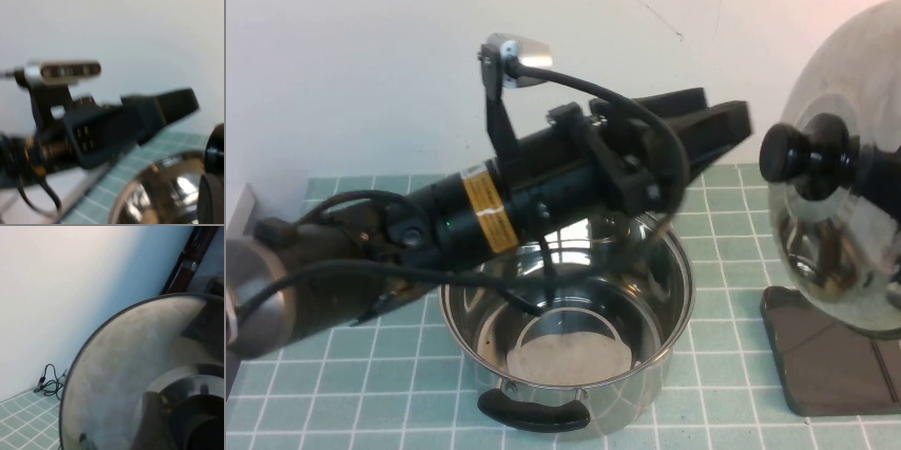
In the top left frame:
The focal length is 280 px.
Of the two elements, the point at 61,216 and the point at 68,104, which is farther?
the point at 61,216

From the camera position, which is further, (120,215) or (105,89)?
(105,89)

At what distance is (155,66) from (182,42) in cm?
9.8

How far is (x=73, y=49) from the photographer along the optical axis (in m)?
0.74

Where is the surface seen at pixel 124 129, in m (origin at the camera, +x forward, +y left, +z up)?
(0.213, -0.009, -0.013)

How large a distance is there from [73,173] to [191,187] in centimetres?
42.3

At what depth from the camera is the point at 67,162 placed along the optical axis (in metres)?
0.24

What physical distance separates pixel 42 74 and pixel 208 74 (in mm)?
374

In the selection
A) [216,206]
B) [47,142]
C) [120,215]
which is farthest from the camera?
[120,215]

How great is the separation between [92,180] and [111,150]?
545 mm

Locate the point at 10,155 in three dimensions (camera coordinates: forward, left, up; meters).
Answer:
(0.308, 0.108, -0.046)

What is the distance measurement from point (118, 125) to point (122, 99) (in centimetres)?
2.0

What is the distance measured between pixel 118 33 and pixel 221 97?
26.1cm

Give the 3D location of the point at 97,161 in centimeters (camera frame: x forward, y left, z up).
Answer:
(22.2, 1.1, -3.9)

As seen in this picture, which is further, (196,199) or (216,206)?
(196,199)

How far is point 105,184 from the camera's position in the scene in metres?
0.70

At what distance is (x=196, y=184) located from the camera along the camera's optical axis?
1.595 feet

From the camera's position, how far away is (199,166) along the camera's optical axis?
47.3 centimetres

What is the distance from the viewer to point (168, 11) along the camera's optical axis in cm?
52.6

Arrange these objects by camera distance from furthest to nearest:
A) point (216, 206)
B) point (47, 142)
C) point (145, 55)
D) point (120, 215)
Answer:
point (145, 55) > point (120, 215) > point (47, 142) > point (216, 206)

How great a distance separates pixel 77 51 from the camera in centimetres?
74.1

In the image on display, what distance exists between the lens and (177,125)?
720mm

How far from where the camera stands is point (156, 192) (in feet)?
1.60
